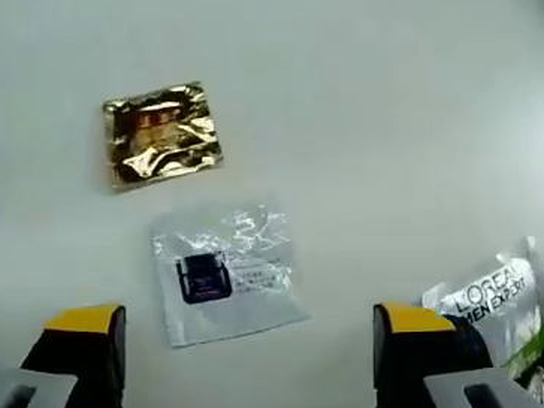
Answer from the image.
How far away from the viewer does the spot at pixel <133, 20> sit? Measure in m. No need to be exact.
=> 0.20 m
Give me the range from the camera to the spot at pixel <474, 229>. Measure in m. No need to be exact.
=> 0.17 m
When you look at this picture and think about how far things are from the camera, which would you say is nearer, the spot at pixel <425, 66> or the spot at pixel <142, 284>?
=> the spot at pixel <142, 284>
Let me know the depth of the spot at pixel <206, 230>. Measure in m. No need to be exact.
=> 0.15 m
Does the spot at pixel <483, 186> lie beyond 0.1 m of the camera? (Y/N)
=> Y
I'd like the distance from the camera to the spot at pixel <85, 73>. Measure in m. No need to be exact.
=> 0.18 m
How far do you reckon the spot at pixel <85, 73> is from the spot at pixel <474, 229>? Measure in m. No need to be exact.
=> 0.28 m
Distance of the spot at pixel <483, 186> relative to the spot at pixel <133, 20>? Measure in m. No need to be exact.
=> 0.29 m
